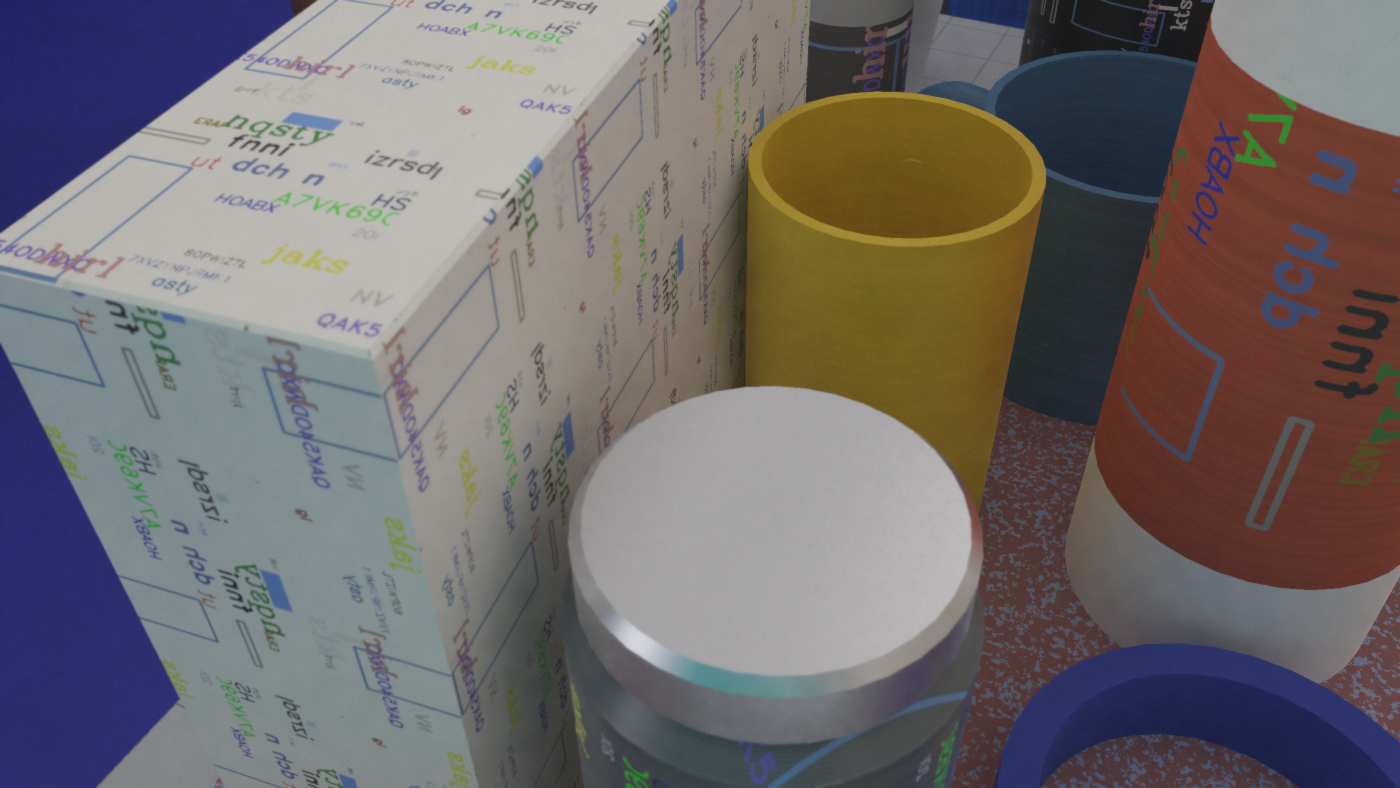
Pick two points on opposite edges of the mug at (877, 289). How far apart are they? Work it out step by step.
True size ≈ 6.4 cm
Edge pixels: (747, 263), (1018, 318)
Apparent size = √((1018 - 747)² + (318 - 263)²) = 277 px
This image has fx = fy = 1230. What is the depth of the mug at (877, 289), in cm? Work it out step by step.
Depth = focal length · true size / apparent size = 1230 · 6.4 / 277 = 28.4 cm
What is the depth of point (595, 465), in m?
0.19
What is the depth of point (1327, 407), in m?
0.24
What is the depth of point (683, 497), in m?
0.19
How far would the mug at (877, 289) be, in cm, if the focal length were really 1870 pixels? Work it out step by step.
Depth = focal length · true size / apparent size = 1870 · 6.4 / 277 = 43.2 cm
